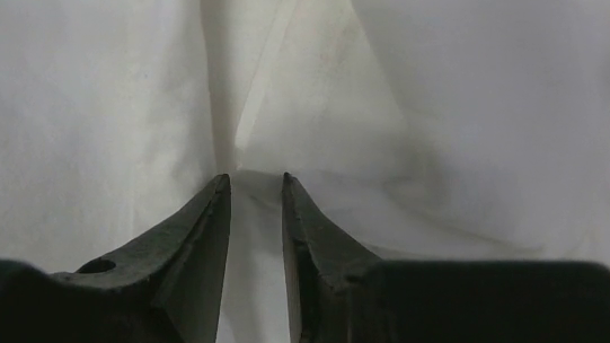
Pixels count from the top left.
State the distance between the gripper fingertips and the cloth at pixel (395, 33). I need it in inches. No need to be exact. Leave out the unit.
3
